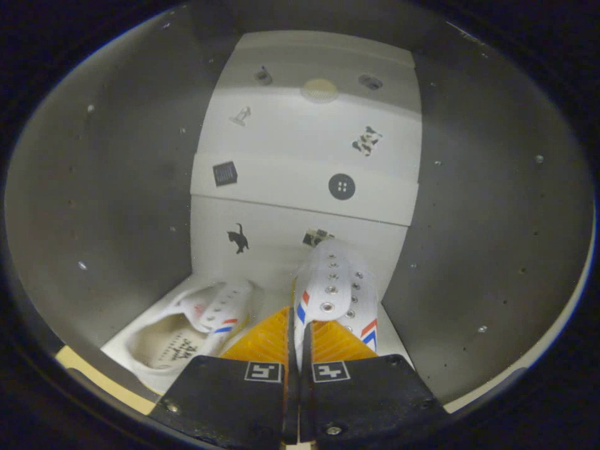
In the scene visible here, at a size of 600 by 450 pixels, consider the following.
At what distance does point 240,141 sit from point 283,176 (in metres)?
0.09

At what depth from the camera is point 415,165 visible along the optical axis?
26.6cm

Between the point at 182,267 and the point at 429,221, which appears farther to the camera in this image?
the point at 182,267

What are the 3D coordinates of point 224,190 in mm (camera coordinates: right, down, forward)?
(-112, -60, 286)

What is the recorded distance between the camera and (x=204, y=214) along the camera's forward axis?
295mm

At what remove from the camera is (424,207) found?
0.25 meters

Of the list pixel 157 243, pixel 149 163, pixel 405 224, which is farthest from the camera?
pixel 405 224

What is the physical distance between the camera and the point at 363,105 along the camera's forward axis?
0.829 ft

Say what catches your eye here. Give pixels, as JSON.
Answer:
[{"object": "white sneaker", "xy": [335, 284]}, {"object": "shoe cabinet", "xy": [107, 206]}]

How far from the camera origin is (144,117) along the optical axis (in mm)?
143

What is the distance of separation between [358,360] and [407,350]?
0.20 metres

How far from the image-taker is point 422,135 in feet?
0.84

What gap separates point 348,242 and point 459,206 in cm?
16.8

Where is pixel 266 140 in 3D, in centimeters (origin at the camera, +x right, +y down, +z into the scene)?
(-4.7, -14.1, 27.0)

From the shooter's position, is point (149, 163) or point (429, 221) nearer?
point (149, 163)

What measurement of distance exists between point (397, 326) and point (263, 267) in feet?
0.76

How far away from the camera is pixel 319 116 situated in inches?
10.26

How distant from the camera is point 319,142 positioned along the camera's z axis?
0.27 metres
